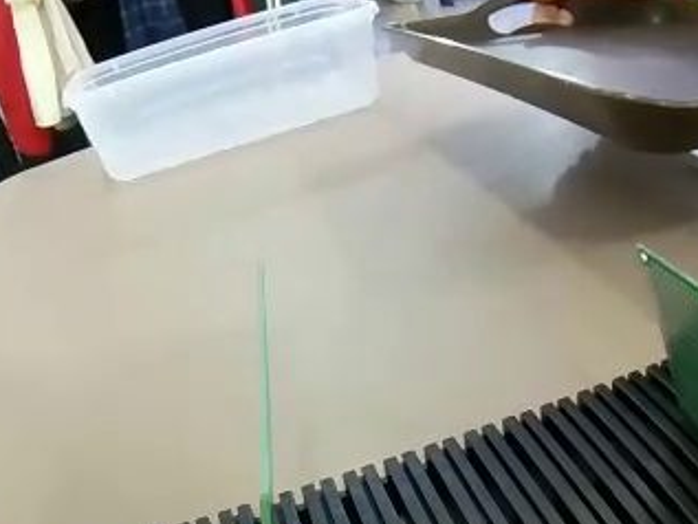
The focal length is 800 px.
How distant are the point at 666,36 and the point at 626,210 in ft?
0.655

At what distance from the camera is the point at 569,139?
2.022 feet

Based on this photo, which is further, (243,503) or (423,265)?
(423,265)

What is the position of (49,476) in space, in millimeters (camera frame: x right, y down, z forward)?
(-140, 99, 345)

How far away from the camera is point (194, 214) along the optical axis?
2.088 ft

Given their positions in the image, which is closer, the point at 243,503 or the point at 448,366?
the point at 243,503

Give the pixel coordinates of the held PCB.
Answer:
(265, 410)

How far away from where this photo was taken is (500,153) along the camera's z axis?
62.1 cm

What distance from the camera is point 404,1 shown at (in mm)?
3219

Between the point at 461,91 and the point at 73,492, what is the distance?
61.0cm

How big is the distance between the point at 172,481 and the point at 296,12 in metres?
0.714

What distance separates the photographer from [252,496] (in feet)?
0.999

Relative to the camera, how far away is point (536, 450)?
0.272 metres

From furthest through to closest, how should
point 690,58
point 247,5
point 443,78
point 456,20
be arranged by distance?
point 247,5, point 443,78, point 456,20, point 690,58

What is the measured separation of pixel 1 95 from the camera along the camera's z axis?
1971mm

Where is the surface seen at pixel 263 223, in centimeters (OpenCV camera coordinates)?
(-6.3, -2.9, 58.8)

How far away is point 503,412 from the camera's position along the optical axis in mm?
322

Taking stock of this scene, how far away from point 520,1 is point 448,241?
0.320m
